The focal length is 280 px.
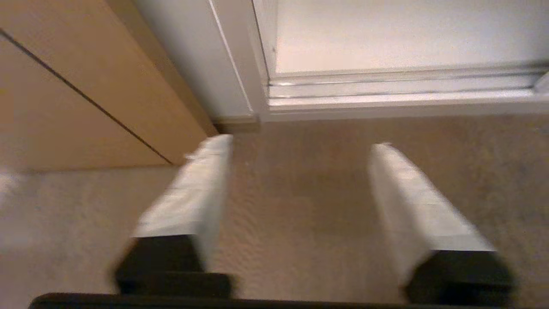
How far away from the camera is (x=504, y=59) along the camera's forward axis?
0.74 meters

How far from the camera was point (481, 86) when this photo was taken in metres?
0.72

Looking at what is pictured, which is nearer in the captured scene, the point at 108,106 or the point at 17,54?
the point at 17,54

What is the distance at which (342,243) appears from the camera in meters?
0.69

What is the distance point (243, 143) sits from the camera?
0.81 meters

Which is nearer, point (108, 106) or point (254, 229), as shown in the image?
point (108, 106)

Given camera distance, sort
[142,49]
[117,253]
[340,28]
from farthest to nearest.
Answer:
[340,28], [117,253], [142,49]

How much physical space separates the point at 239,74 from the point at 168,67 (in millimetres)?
196

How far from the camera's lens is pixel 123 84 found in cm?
44.1

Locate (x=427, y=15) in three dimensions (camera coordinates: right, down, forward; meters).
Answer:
(0.453, -0.426, 0.820)

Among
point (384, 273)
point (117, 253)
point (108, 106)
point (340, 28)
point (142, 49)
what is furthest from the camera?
point (340, 28)

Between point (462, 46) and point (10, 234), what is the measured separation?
4.559 feet

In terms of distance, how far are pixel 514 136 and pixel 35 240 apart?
4.435ft

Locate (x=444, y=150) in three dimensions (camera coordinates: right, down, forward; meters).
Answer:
(0.458, -0.021, 0.746)

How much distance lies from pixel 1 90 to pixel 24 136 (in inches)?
7.75

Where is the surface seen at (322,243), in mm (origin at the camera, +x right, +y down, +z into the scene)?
(116, 211, 689)

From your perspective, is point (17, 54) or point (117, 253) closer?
point (17, 54)

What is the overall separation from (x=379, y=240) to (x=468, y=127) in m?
0.41

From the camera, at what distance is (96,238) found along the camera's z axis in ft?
2.48

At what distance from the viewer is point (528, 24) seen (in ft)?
2.52

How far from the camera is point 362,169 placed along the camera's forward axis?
74.9 centimetres

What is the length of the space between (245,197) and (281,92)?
31.0 cm

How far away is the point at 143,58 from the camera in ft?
1.27
